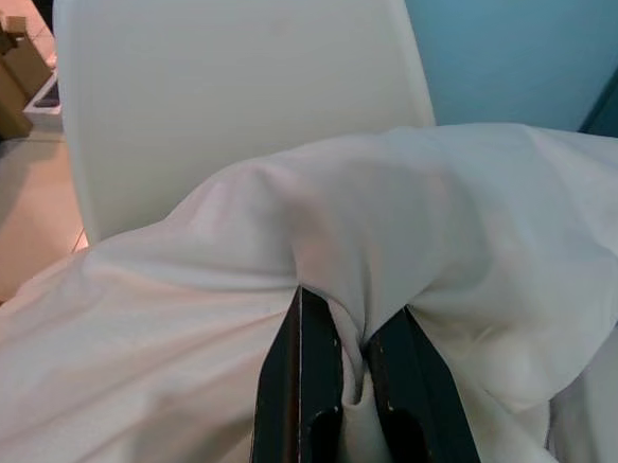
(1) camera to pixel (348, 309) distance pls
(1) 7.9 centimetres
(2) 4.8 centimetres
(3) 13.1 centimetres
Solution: 1
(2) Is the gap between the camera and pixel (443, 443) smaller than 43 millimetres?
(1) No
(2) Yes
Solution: 1
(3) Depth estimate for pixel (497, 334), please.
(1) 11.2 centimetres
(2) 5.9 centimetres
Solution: 1
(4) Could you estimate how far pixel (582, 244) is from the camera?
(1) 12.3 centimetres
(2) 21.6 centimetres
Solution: 1
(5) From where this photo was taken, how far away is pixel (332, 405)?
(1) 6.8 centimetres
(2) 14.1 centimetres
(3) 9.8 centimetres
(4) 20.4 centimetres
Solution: 1
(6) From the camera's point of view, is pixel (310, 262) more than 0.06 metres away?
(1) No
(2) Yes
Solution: 2
